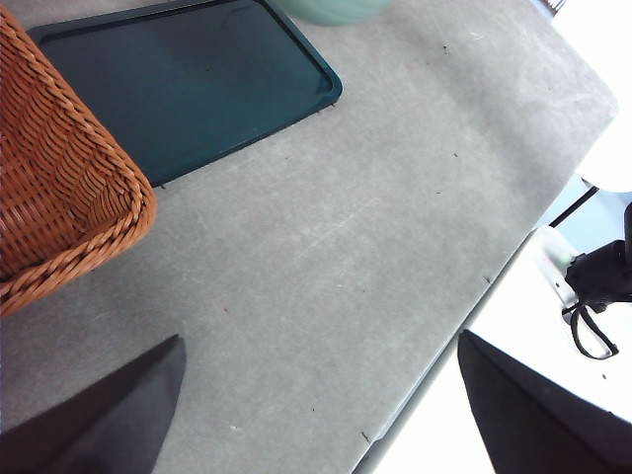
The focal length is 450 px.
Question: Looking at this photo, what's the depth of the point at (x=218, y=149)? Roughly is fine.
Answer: About 39 centimeters

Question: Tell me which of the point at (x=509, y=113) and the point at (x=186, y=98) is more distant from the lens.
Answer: The point at (x=509, y=113)

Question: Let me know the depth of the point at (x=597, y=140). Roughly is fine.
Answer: About 73 centimeters

